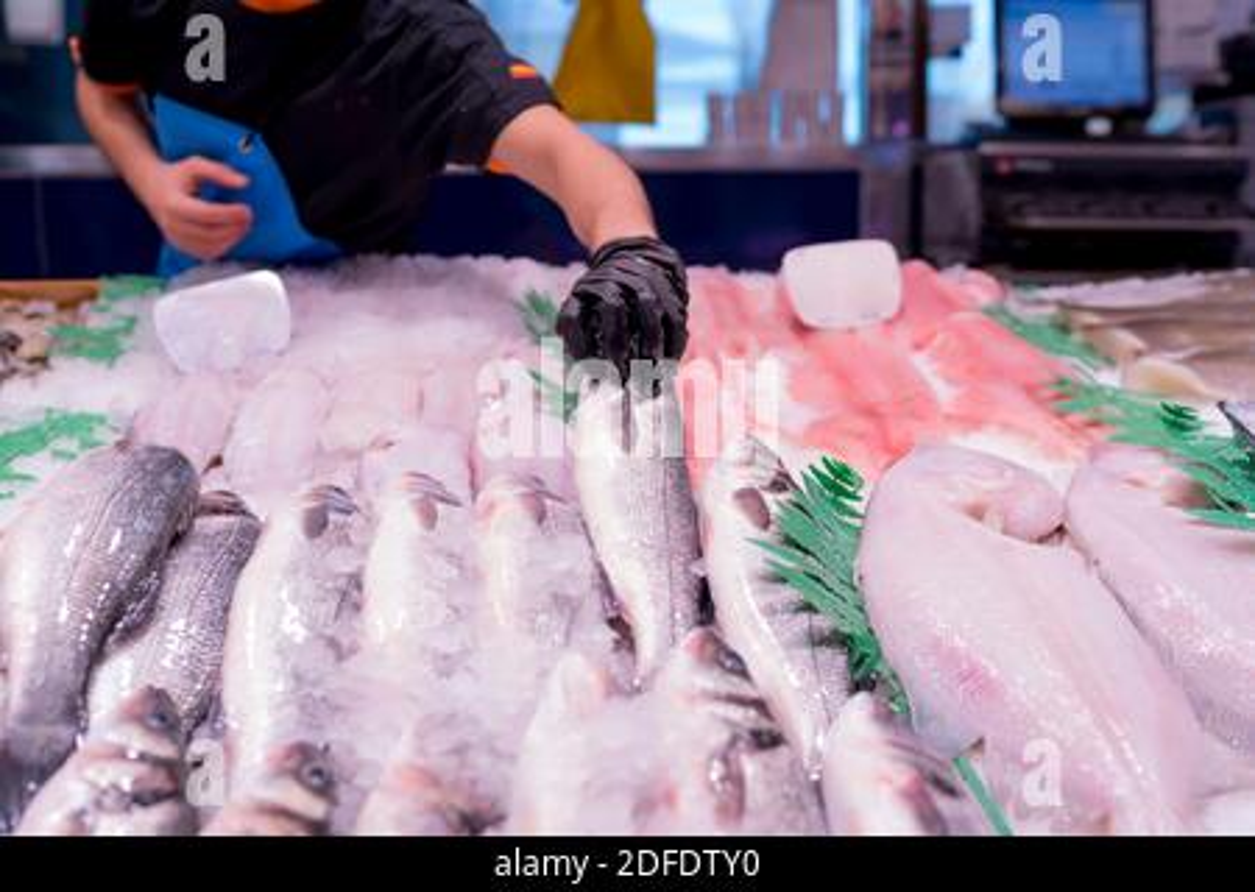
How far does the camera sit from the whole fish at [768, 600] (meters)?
Looks like 1.45 metres.
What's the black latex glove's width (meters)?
About 0.11 metres, judging by the image.
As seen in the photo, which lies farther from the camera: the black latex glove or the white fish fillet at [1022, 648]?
the black latex glove
